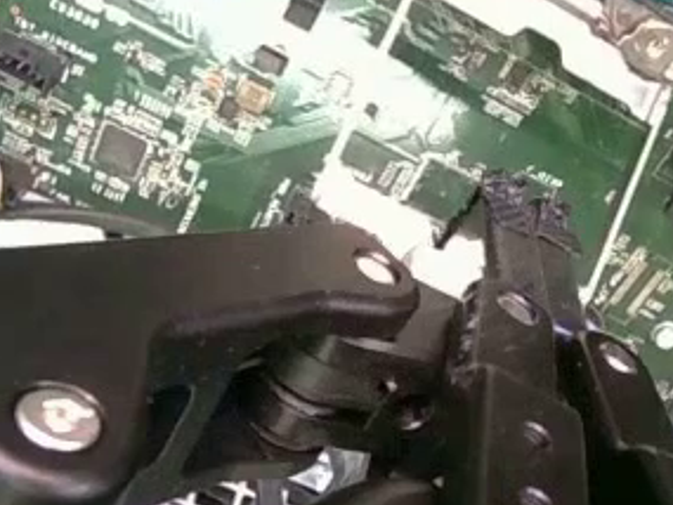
**distance from camera to the spot at pixel 175,487 in inches?**
4.0

**camera to the spot at pixel 386,173 distance pls
[inches]**
9.1

**Next, the distance between the spot at pixel 22,43 and the spot at pixel 175,487. [inches]**
6.1

**Estimate the real-world distance between the spot at pixel 572,284 and the spot at pixel 5,20. [inches]**
5.8

